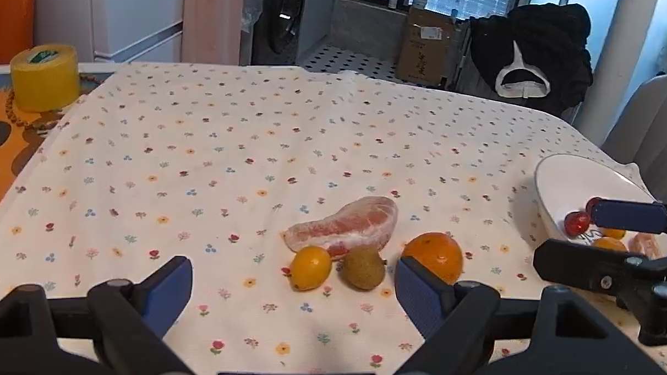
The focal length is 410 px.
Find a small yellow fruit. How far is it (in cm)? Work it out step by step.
Pixel: (310, 268)
Opposite edges: (310, 246), (310, 289)
Span in the image = 289 - 246 = 43 px
True span ≈ 2.6 cm
Distance from the camera = focal length × true span / span in the image = 410 × 2.6 / 43 = 24.8 cm
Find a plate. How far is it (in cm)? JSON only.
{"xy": [567, 181], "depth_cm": 35.1}
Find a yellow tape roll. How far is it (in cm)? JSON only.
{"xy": [44, 72], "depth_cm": 35.6}
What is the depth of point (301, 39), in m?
2.295
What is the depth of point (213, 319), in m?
0.216
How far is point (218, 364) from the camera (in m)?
0.193
